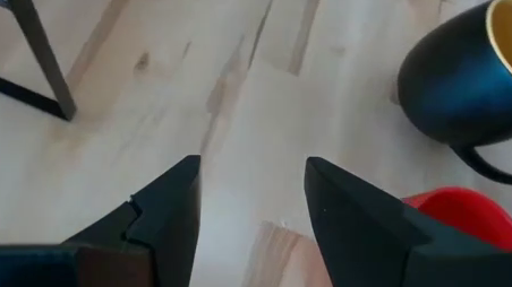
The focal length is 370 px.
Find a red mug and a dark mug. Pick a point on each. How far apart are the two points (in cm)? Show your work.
Red mug: pixel (453, 205), depth ~ 22.3 cm
Dark mug: pixel (488, 79), depth ~ 24.4 cm
Gap across the image ~ 8.7 cm
Depth gap = 24.4 - 22.3 = 2.1 cm
Distance = sqrt(gap across the image**2 + depth gap**2) = sqrt(8.7**2 + 2.1**2) = 8.9 cm
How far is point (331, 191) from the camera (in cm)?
8.6
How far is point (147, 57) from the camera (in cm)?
30.3
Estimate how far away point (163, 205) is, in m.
0.073
